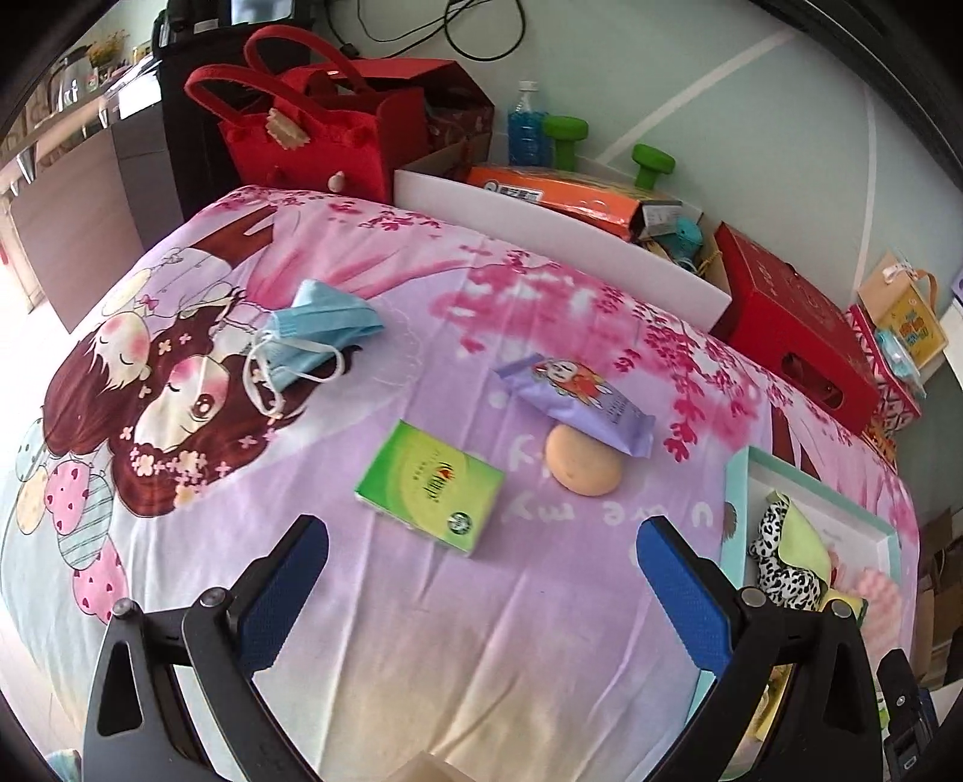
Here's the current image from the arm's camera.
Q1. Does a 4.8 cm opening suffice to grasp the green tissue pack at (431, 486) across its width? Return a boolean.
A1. false

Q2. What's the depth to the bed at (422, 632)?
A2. 15.8 cm

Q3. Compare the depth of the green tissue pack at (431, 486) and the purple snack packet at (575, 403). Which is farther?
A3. the purple snack packet

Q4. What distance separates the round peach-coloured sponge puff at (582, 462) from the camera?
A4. 21.2 cm

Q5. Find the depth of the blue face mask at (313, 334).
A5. 21.1 cm

